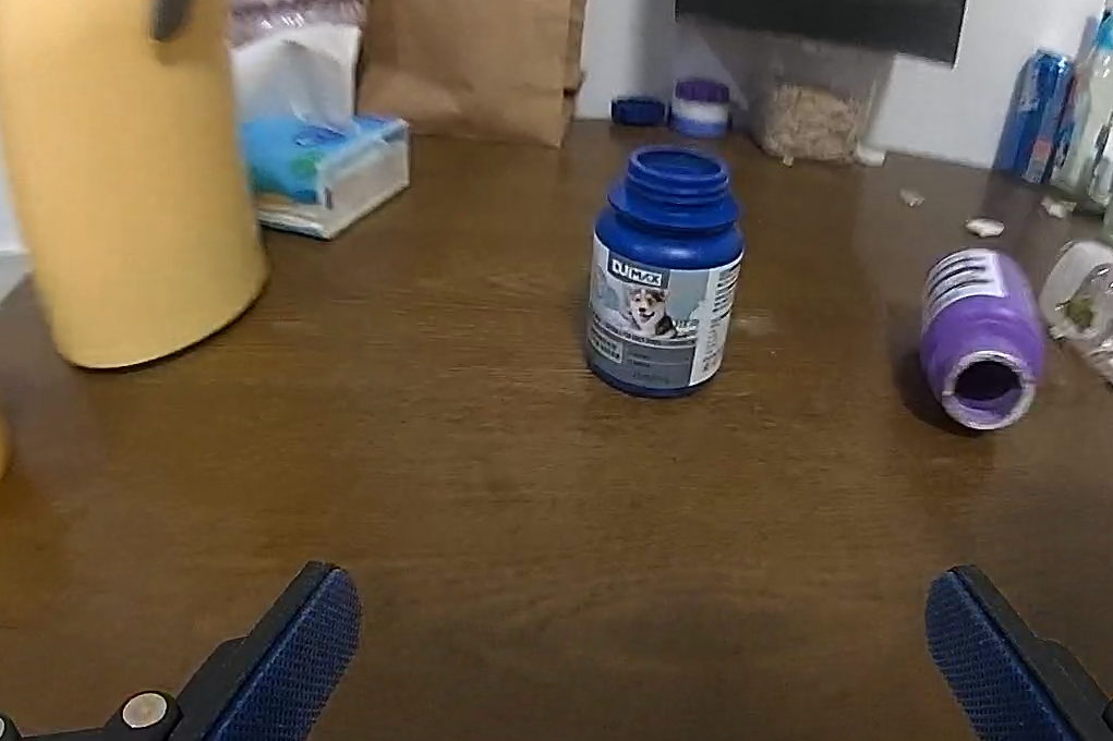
(1) In a photo editor, should I drag the tall yellow thermos jug left or right to bring it horizontally closer to the purple jar at (x=981, y=351)?
Solution: Right.
(2) Sweeping sideways from the photo's centre, which direction gets you to the edge without ever passing the tall yellow thermos jug, left or right?
Solution: Right.
(3) On a slide of this picture viewed from its reverse side, which way from the purple jar at (x=981, y=351) is the blue jar at (x=666, y=247), right or left?
Solution: Right.
